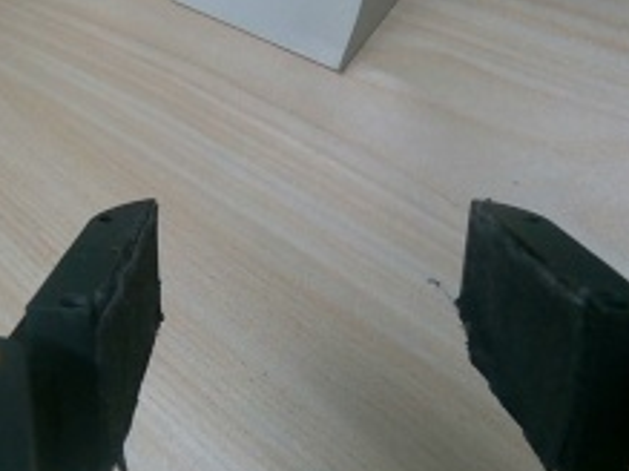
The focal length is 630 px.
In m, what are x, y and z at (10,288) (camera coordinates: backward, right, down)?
(-0.188, -0.095, 0.017)

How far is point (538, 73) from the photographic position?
180 mm

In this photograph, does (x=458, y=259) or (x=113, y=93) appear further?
(x=113, y=93)

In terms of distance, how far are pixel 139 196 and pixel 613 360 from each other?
150mm

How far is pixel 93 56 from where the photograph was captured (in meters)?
0.220

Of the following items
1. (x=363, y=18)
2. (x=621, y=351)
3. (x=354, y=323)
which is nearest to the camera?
(x=621, y=351)

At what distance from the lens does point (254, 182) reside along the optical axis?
0.606 ft

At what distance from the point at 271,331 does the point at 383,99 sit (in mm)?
76

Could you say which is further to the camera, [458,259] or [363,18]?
[363,18]

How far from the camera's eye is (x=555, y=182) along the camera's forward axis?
0.167 m

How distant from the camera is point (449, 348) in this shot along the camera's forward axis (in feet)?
0.511

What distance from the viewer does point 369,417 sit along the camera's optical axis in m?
0.153

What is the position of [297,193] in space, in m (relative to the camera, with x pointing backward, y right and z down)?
(-0.180, -0.005, -0.012)

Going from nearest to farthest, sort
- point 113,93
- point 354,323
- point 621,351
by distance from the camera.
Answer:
1. point 621,351
2. point 354,323
3. point 113,93

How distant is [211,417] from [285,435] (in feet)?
0.066

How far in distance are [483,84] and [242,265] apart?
0.283 ft

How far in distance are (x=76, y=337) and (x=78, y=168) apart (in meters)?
0.145

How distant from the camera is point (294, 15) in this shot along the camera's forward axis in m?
0.206

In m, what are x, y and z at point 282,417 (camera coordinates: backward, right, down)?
(-0.157, -0.008, 0.045)

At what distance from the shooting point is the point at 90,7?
230 mm

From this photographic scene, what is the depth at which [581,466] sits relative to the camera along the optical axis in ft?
0.251

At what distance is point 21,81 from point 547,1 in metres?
0.182

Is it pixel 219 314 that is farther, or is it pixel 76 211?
pixel 76 211
